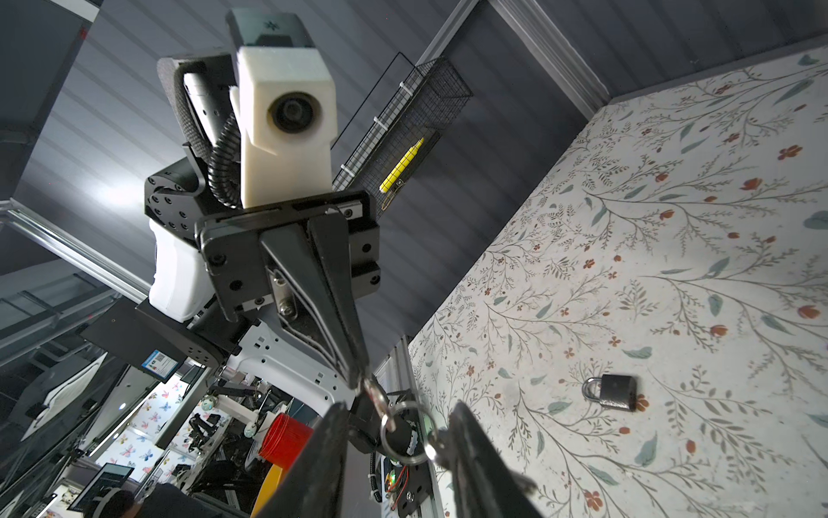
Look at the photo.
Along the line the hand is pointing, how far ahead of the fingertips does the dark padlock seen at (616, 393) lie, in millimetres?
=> Roughly 139 mm.
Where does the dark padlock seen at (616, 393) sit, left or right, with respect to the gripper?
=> The dark padlock seen at (616, 393)? right.
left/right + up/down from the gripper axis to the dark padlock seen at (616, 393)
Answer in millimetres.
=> You'd move 224 mm to the right and 164 mm down.
